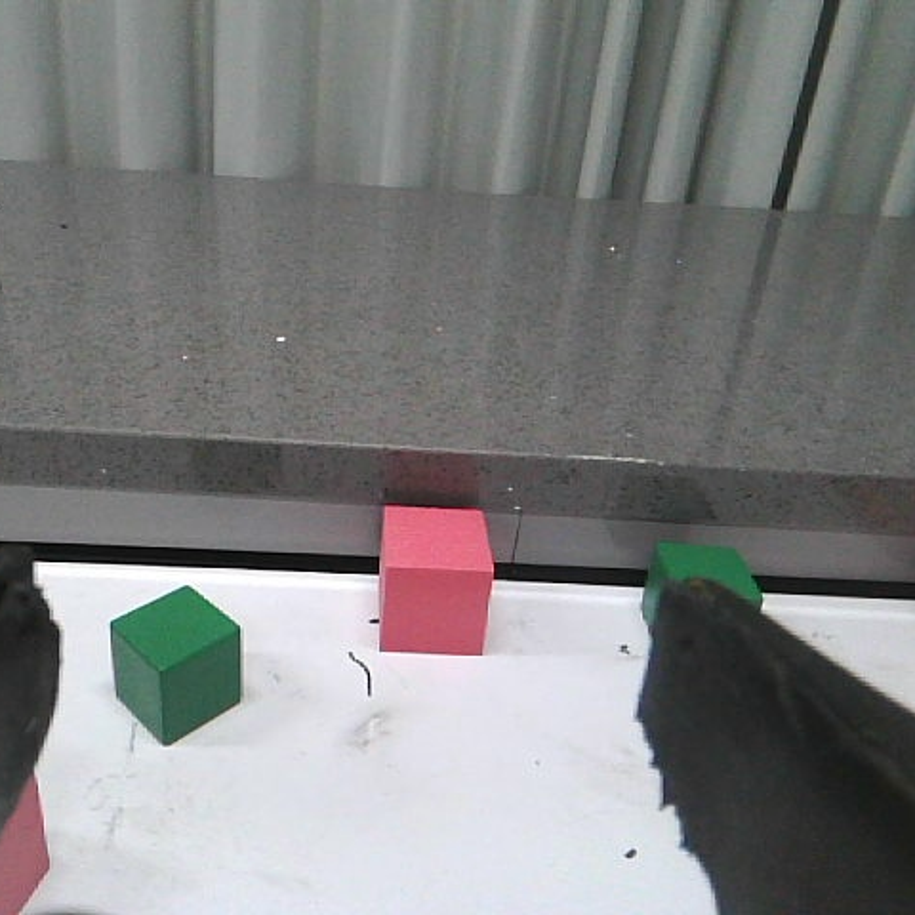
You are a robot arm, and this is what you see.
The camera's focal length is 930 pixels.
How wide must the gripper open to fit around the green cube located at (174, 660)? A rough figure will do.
0.07 m, roughly.
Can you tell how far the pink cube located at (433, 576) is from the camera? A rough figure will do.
Maybe 0.51 m.
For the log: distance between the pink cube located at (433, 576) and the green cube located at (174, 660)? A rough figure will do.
I get 0.14 m.
